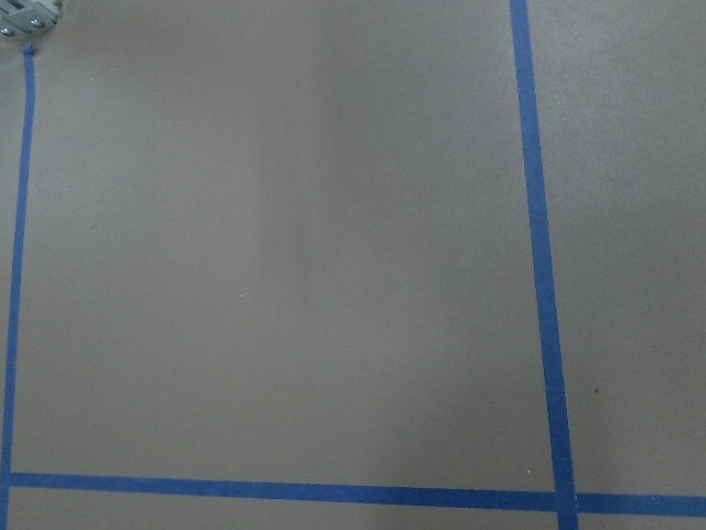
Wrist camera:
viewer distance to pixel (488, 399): 29 centimeters
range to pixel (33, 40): 45 centimeters
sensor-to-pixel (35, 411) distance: 38 centimeters
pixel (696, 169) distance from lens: 28 centimeters
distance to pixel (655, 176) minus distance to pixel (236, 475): -5 centimeters
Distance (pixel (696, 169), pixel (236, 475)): 33 centimeters
